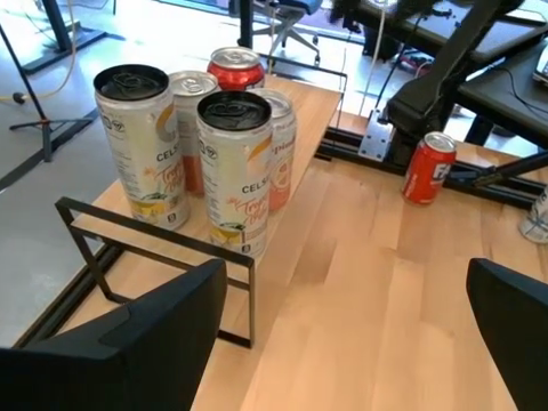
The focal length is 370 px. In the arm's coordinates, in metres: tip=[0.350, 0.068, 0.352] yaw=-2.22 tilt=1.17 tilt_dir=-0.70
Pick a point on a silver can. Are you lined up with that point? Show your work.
Silver can: at (131, 85)
Spot straight below the gripper: below the picture
Error right in the picture ≈ -0.141 m
Error up in the picture ≈ 0.204 m
Picture right, in the arm's axes = (cos(yaw), sin(yaw)) = (cos(-2.22), sin(-2.22)) = (-0.605, -0.797)
Picture up, in the arm's axes = (-sin(yaw), cos(yaw)) = (0.797, -0.605)
Move = error right * picture right + error up * picture up = -0.141 * (-0.605, -0.797) + 0.204 * (0.797, -0.605) = (0.248, -0.011) m
Target = tip + move = (0.350, 0.068) + (0.248, -0.011) = (0.598, 0.057) m
Distance to move = sqrt(0.248^2 + (-0.011)^2) = 0.248 m
Lined up (within 0.02 m)? 0.248 >= 0.02, so no
